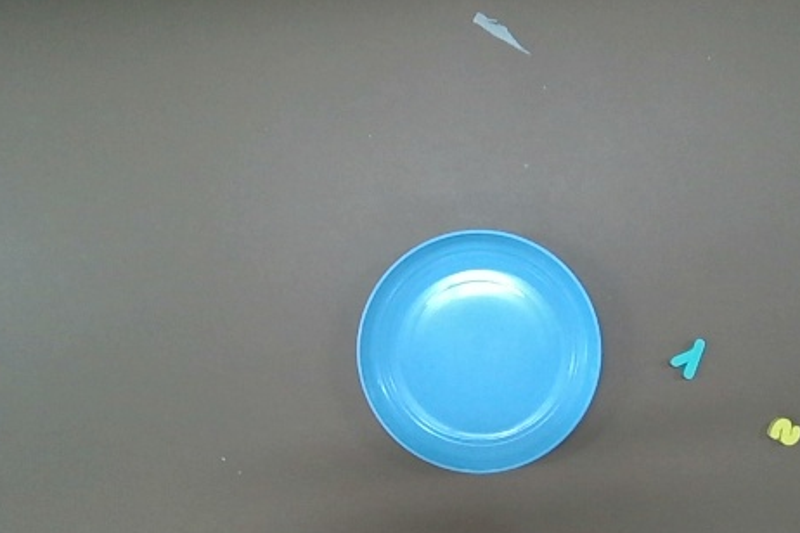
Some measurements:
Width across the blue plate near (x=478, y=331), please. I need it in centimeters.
Best guess: 19.7 cm.

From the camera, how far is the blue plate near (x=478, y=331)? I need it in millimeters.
Its depth is about 558 mm.

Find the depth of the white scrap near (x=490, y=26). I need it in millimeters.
Looks like 550 mm.

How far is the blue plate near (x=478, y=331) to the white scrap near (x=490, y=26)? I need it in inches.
Looks like 9.9 in.

